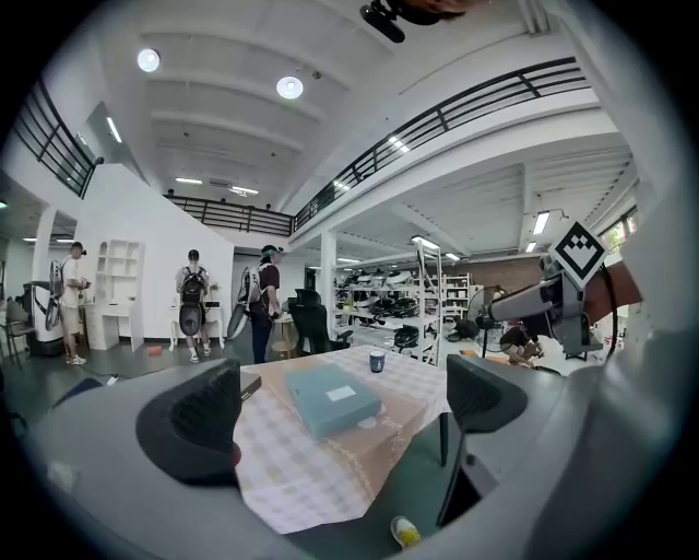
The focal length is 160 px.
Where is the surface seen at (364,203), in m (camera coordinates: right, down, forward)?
(0.246, -1.183, 2.471)

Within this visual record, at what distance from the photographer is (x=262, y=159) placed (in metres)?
5.096

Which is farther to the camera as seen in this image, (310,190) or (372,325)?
(310,190)

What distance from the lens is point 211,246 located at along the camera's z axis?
8.897 ft

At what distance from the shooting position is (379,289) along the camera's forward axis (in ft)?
7.544

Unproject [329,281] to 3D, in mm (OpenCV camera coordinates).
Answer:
(-394, 66, 3305)

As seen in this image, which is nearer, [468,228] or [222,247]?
[222,247]

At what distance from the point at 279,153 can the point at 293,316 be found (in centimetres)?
636.1

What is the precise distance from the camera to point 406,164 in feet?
5.712

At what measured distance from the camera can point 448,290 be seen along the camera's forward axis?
19.978 feet

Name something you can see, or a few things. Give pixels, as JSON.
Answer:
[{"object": "backpack", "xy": [194, 318]}]

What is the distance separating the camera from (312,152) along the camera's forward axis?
4693mm

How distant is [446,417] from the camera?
0.618m

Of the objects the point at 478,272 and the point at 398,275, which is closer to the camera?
the point at 398,275

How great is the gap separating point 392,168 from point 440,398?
7.883ft

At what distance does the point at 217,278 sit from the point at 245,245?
1945mm

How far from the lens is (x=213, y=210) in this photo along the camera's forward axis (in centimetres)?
389.0

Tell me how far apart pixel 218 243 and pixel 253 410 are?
11.652ft
